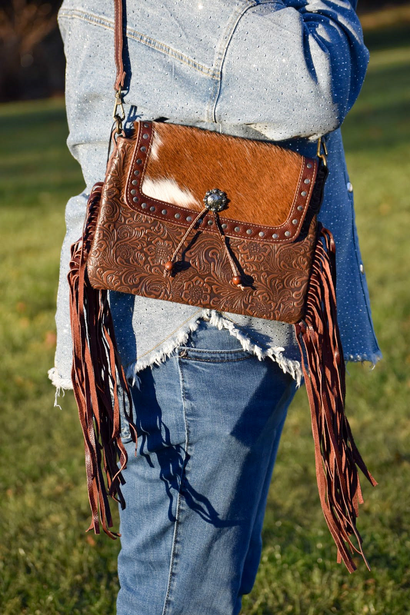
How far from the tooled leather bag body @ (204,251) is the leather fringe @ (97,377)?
19.6cm
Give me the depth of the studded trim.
115.4cm
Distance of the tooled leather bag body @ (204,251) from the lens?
115.7cm
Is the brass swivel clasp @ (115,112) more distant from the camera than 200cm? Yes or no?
no
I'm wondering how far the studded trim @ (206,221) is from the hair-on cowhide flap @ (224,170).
6.1cm
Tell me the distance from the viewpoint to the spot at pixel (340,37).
112.7cm
